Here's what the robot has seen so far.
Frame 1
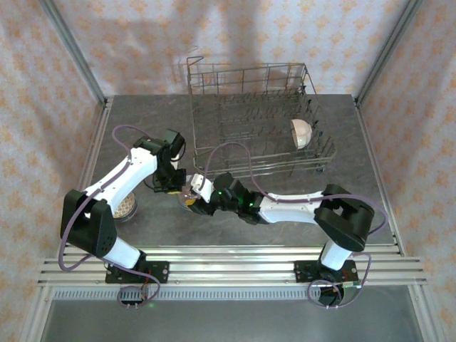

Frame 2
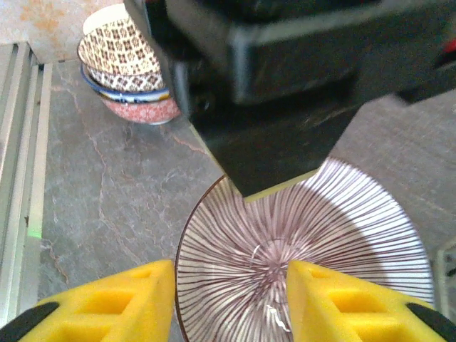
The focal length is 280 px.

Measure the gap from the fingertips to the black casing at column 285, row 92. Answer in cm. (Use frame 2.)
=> 6.9cm
